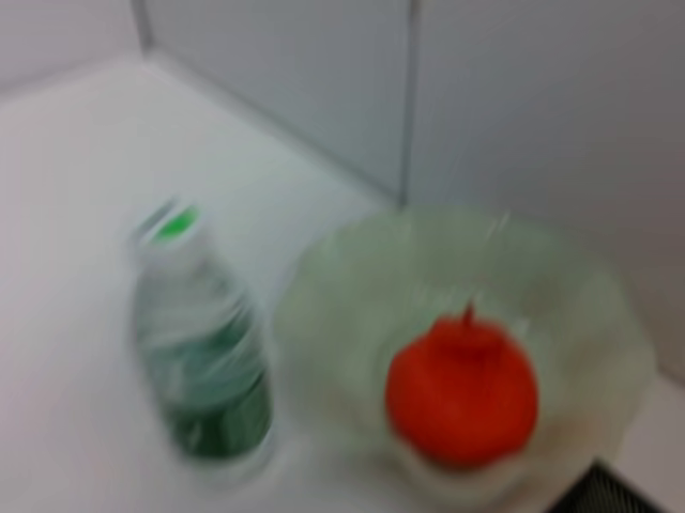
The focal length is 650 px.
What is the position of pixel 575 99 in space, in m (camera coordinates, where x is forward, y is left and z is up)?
(0.367, -0.127, 0.089)

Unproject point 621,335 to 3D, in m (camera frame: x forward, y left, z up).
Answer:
(0.378, -0.157, -0.045)

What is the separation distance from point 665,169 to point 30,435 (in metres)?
0.387

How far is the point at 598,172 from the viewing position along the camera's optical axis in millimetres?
380

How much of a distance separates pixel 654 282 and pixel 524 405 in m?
0.117

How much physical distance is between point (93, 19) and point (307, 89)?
29.1 cm

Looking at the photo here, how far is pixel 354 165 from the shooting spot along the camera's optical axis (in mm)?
562

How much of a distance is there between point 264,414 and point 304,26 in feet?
1.046

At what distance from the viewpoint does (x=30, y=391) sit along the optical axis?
405 mm

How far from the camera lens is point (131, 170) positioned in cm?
57.7

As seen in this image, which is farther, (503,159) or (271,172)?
(271,172)

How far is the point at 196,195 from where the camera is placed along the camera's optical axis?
553 millimetres

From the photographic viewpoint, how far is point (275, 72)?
580 mm

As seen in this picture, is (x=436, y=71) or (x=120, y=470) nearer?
(x=120, y=470)

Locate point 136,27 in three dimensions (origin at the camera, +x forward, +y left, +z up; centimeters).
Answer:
(72.4, 23.6, 25.6)

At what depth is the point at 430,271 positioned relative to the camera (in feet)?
1.494

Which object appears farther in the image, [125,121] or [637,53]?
[125,121]

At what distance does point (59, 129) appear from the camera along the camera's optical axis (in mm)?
625

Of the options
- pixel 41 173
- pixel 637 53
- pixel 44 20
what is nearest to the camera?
pixel 637 53

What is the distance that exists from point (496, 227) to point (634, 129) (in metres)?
0.119

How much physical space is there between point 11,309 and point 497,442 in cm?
33.8

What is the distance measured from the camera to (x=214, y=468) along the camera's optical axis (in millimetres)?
348

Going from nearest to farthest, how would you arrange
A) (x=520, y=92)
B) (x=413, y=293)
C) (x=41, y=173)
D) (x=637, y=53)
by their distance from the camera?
(x=637, y=53) < (x=520, y=92) < (x=413, y=293) < (x=41, y=173)
